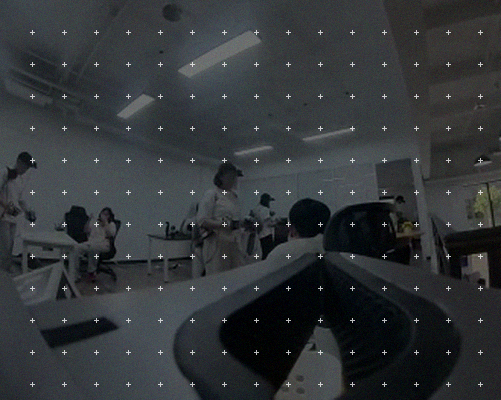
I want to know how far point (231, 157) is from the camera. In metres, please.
6.81
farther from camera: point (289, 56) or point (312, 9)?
point (289, 56)
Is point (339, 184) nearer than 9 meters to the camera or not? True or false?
True
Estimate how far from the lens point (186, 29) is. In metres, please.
2.77
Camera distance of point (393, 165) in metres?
4.46
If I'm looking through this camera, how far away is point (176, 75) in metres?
3.95
